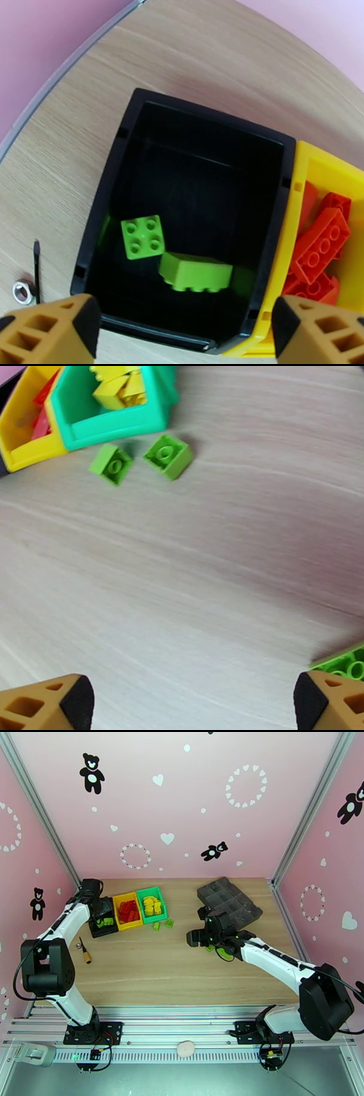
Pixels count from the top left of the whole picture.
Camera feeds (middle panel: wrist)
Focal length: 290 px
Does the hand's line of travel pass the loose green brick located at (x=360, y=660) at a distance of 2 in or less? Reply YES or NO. NO
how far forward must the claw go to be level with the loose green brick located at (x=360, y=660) 0.046 m
